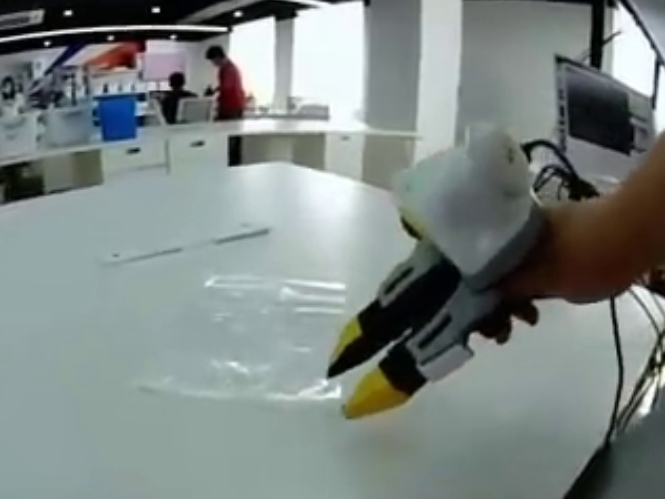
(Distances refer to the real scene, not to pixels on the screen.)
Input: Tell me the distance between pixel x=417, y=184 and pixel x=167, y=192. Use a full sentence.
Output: In the real scene, pixel x=417, y=184 and pixel x=167, y=192 are separated by 86.0 centimetres, point to point.
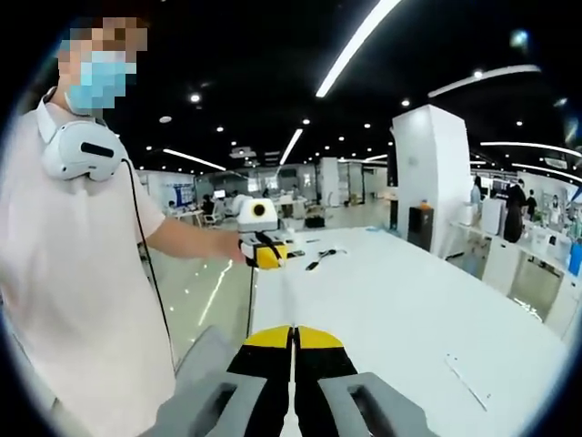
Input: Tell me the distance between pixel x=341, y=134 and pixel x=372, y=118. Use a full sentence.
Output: In the real scene, pixel x=341, y=134 and pixel x=372, y=118 are separated by 129.9 centimetres, point to point.
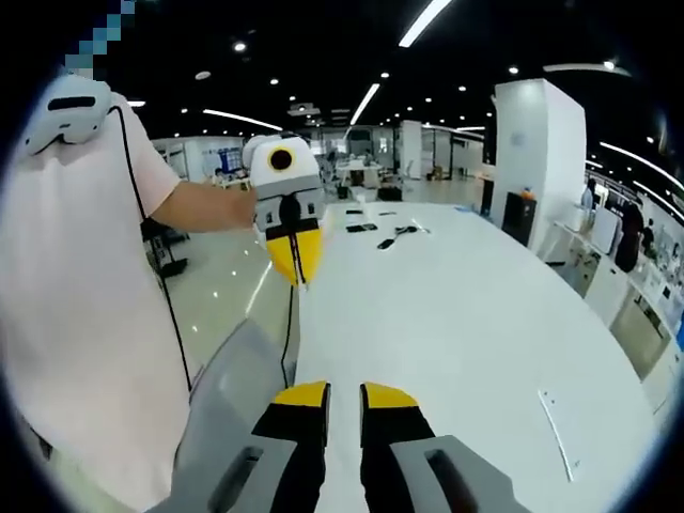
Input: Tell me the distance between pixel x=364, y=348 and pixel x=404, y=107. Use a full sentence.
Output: In the real scene, pixel x=364, y=348 and pixel x=404, y=107 are separated by 622.9 centimetres, point to point.
